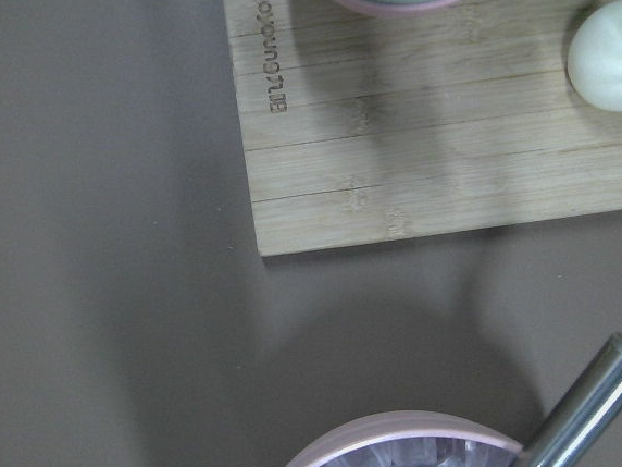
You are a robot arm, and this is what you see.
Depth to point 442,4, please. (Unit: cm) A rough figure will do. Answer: Depth: 24 cm.
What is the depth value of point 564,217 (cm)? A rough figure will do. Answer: The depth is 31 cm.
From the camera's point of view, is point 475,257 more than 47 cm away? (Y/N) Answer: N.
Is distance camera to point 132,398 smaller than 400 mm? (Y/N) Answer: Y.
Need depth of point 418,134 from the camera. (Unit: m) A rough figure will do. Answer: I'd say 0.30 m.
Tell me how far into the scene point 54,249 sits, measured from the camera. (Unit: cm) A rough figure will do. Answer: About 32 cm from the camera.
